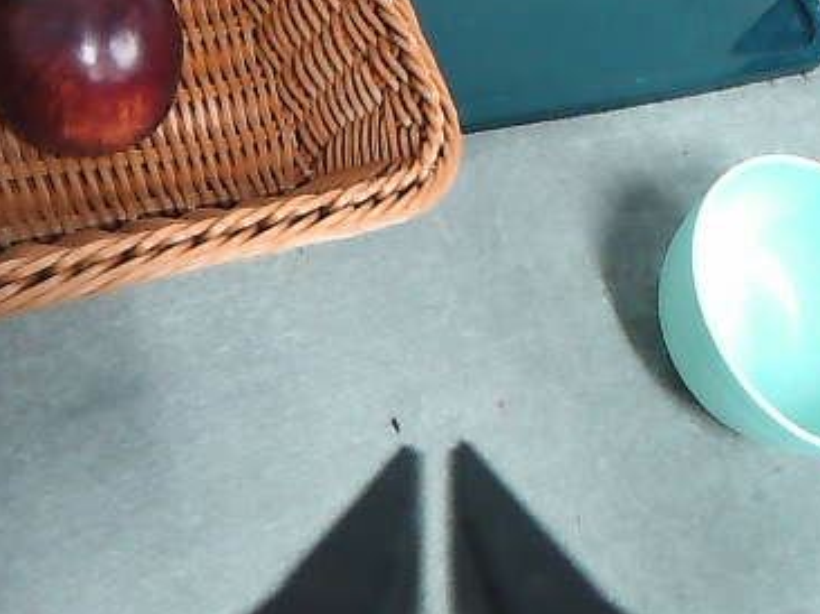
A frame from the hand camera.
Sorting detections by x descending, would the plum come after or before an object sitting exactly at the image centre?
After.
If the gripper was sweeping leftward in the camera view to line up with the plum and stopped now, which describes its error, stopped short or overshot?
Stopped short.
